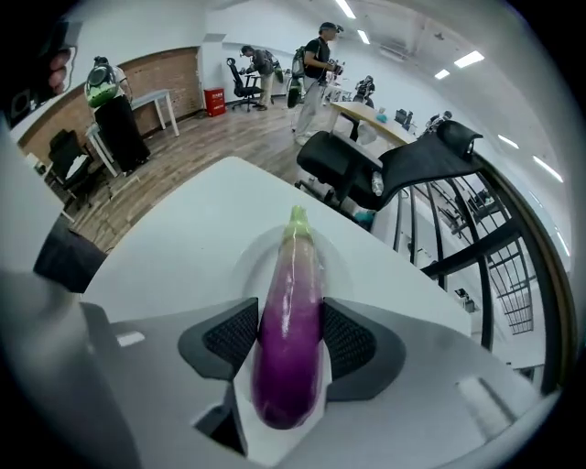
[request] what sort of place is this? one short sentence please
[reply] it's a bright indoor workspace with a wood-look floor, desks and office chairs.
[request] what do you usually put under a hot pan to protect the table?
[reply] a trivet or heatproof mat
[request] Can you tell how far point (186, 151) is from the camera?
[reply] 1369 millimeters.
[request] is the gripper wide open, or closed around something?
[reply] closed around something
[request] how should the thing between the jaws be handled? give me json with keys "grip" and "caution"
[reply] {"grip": "gentle but steady, around the middle", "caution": "don't squeeze too hard or the skin may bruise"}
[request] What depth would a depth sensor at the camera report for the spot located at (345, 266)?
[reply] 148 millimeters.
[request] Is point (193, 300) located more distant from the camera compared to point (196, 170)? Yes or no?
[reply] No.
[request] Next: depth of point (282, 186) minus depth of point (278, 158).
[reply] -1345 millimeters.
